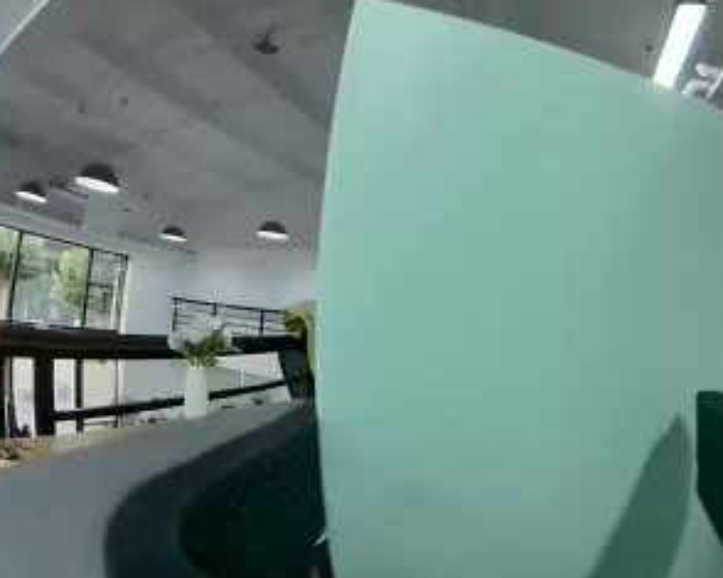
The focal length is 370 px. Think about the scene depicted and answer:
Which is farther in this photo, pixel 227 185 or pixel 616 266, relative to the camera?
pixel 227 185

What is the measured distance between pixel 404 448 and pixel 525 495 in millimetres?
32

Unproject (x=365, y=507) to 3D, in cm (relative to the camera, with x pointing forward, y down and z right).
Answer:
(8.0, 4.7, -0.2)

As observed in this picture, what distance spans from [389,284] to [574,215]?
0.169 ft

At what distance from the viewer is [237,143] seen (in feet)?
19.027

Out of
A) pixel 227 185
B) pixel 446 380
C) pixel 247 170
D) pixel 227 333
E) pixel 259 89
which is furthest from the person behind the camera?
pixel 227 185

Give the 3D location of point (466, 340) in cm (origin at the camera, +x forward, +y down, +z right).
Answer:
(8.3, 1.2, 2.3)

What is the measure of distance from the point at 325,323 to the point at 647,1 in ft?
10.203

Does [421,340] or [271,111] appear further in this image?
[271,111]

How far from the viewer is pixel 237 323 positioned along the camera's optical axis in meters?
8.319

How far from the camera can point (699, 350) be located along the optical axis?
3.23 inches

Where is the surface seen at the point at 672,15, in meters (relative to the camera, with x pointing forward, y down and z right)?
(1.190, -1.515, 1.583)

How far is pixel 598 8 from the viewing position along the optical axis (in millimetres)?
1821

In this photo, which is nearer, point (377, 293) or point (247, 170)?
point (377, 293)

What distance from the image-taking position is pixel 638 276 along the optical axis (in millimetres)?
84

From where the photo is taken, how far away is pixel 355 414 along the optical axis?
0.266 ft

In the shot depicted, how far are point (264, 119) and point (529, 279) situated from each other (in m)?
5.750

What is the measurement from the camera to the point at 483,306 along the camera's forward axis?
0.084 m

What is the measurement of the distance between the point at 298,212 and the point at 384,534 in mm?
7999

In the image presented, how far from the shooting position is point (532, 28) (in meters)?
2.225

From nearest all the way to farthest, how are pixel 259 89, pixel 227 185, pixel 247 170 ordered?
1. pixel 259 89
2. pixel 247 170
3. pixel 227 185

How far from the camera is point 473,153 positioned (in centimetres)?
8.5

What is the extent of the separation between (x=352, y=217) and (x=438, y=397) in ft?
0.142
